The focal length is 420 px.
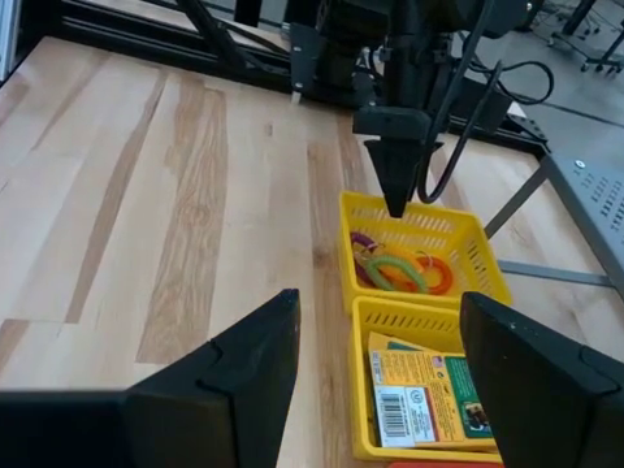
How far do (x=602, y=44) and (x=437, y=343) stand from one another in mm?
5570

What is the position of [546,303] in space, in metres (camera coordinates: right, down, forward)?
(0.266, 0.079, 0.456)

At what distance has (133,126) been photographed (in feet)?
1.521

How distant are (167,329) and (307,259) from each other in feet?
0.463

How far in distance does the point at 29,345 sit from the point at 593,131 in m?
3.939

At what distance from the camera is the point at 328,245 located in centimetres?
42.7

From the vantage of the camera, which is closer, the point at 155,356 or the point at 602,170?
the point at 155,356

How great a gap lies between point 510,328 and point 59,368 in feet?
0.988

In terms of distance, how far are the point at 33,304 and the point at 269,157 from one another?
10.70 inches

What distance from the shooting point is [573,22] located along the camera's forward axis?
4417 millimetres

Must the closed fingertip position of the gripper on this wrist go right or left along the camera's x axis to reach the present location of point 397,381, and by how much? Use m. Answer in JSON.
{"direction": "right", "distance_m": 0.044}

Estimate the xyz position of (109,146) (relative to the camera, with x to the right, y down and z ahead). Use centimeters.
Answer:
(-20.1, -8.8, 43.5)

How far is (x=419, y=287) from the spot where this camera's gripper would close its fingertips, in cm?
27.8

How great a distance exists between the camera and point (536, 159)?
26.87 inches

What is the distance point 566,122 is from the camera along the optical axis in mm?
3202

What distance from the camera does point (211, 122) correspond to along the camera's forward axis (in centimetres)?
50.6

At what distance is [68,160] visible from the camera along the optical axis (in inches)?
16.11

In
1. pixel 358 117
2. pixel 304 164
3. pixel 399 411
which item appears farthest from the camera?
pixel 304 164

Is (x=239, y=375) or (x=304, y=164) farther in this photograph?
(x=304, y=164)

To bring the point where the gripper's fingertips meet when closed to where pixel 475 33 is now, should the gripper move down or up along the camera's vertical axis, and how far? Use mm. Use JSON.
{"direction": "up", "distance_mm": 159}

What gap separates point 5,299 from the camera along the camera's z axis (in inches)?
12.18

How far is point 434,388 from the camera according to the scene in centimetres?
30.7

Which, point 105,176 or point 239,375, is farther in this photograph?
point 105,176

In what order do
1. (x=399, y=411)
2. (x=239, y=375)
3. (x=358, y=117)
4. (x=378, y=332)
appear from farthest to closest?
1. (x=378, y=332)
2. (x=358, y=117)
3. (x=399, y=411)
4. (x=239, y=375)

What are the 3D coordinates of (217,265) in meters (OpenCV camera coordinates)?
(-0.081, 0.028, 0.375)

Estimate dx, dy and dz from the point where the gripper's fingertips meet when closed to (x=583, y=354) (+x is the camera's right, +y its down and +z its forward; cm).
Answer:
(2.7, 0.2, -4.0)

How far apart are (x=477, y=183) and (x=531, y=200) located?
3.52 inches
